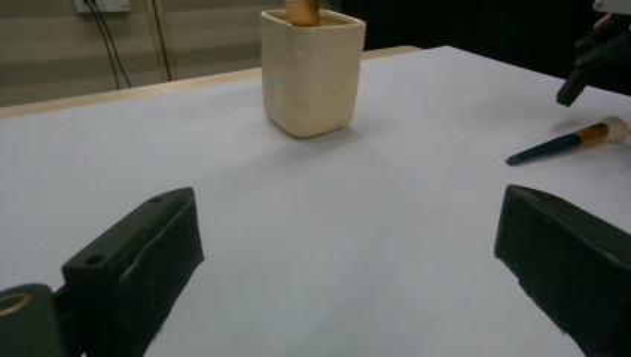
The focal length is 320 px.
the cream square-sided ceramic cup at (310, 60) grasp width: 10cm.
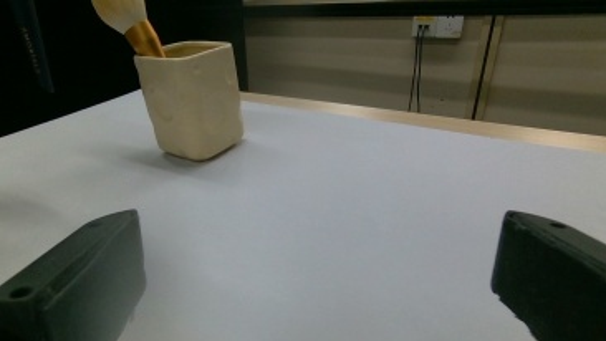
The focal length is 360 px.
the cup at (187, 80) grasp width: 10cm.
